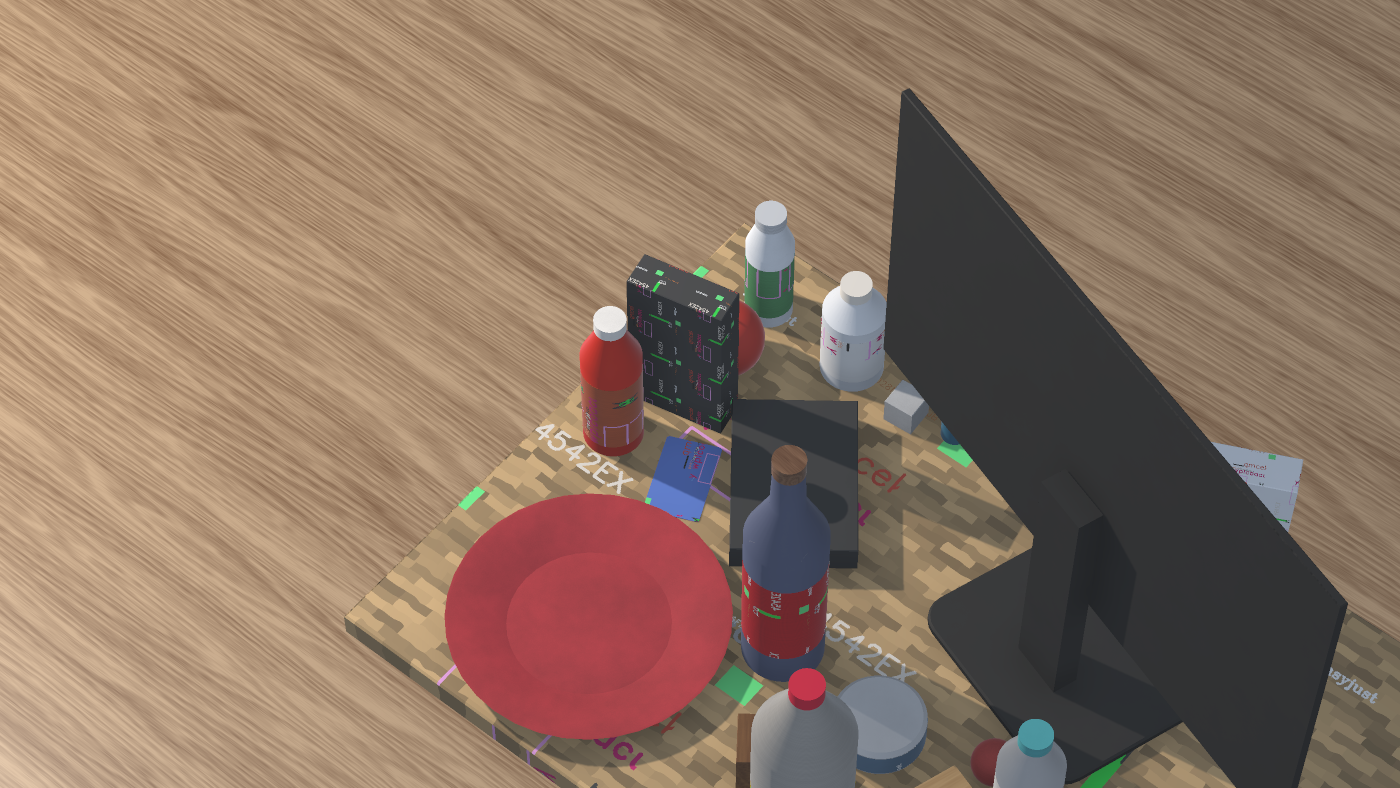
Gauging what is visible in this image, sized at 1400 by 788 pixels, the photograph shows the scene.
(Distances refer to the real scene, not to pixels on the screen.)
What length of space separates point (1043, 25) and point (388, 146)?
0.843m

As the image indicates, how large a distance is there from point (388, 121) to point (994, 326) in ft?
5.308

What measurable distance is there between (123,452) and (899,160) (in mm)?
1454

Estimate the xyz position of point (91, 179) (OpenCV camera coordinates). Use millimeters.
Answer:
(-747, -263, 4505)

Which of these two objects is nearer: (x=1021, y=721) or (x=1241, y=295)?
(x=1021, y=721)

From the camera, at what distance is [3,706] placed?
407.7 centimetres

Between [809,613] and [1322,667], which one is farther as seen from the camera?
[809,613]

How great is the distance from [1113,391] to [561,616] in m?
0.636

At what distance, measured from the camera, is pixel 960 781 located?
320.4 cm

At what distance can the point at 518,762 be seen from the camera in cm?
403.6

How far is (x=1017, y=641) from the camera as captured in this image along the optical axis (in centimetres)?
331.3

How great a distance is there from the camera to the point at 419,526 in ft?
13.823

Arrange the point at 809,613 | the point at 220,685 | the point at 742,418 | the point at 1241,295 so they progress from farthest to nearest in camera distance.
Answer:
the point at 1241,295
the point at 220,685
the point at 742,418
the point at 809,613

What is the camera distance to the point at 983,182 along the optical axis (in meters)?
2.990

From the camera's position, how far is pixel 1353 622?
131.35 inches

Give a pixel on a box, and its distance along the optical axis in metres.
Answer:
(826, 465), 3.398 metres

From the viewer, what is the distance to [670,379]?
11.234 ft

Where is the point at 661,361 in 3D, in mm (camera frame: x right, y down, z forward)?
(-36, -30, 3408)
